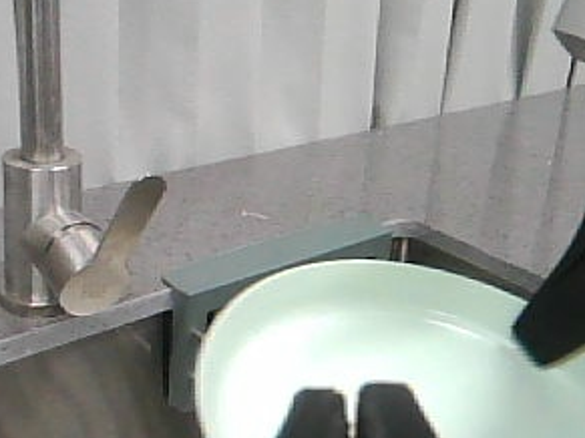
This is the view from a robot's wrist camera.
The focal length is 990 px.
How far off is the surface at (x=7, y=39) from the plate located at (x=497, y=424)? Answer in a sentence.
The distance separating the plate located at (x=497, y=424) and the surface at (x=7, y=39) is roughly 467 mm.

Can you tell me which is farther away, the plate located at (x=497, y=424) or the surface at (x=7, y=39)? Answer in a sentence.
Between the plate located at (x=497, y=424) and the surface at (x=7, y=39), the object deeper in the scene is the surface at (x=7, y=39).

What is the distance between the camera and the surface at (x=1, y=111)? Answer in a sentence.
From the viewpoint of this photo, the surface at (x=1, y=111) is 717 mm away.

Along the camera's depth axis, how much farther is the surface at (x=457, y=101) than the surface at (x=206, y=157)? Answer in a sentence.
From the viewpoint, the surface at (x=457, y=101) is farther than the surface at (x=206, y=157) by approximately 192 mm.

Does the surface at (x=55, y=222) sit beyond the 850 mm mark from the camera? Write 1 for yes and 0 for no.
0

What is the distance between the camera and the surface at (x=17, y=322)? Answer in a sentence.
In camera coordinates, the surface at (x=17, y=322) has a depth of 580 mm.

